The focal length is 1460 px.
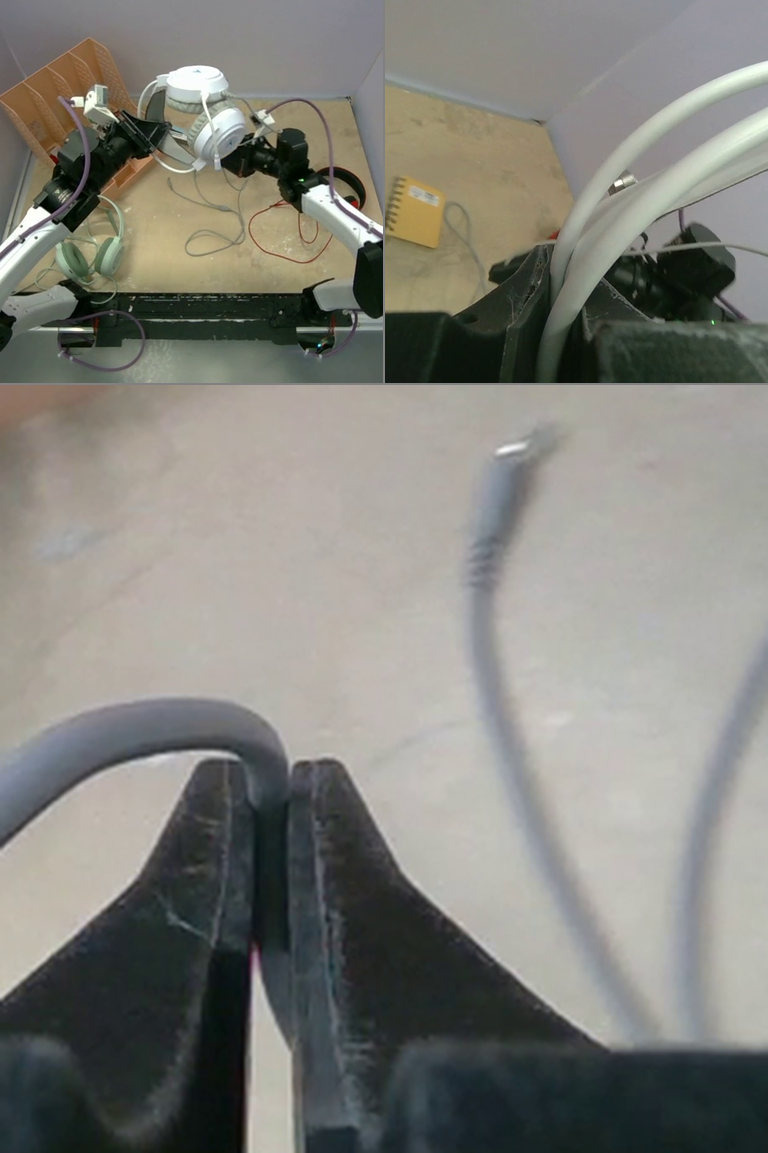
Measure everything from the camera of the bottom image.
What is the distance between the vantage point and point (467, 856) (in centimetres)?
36.5

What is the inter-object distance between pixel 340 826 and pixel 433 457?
0.952 ft

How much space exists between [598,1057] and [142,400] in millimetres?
445

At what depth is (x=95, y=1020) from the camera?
8.2cm

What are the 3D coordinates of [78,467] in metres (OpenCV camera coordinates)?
(-0.099, -0.098, 0.460)

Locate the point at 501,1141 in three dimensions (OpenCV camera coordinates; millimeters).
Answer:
(3, 8, 34)

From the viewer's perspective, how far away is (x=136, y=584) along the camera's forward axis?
437mm

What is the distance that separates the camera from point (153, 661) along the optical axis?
0.426 metres

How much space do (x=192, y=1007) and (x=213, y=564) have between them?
1.146 feet

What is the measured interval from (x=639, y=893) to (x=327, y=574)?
127 millimetres

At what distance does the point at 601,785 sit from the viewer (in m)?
0.354

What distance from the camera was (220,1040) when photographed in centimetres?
8.3

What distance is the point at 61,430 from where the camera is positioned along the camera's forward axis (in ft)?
1.533

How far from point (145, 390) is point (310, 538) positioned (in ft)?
0.292

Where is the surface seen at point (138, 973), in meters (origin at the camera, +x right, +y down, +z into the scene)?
(-0.015, 0.012, 0.090)

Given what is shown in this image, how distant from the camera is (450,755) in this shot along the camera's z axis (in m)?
0.374

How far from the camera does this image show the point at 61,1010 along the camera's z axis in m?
0.084
